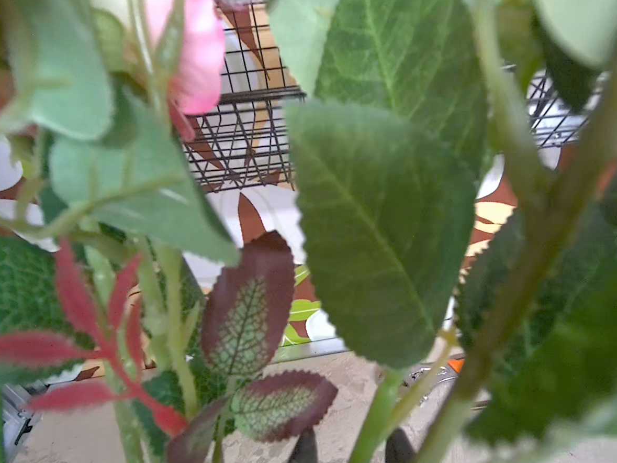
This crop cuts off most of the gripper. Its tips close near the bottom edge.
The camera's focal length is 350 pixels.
(1) How distant is the stem at (355, 461) from the gripper fingertips (meters)?
Solution: Estimated at 0.011 meters.
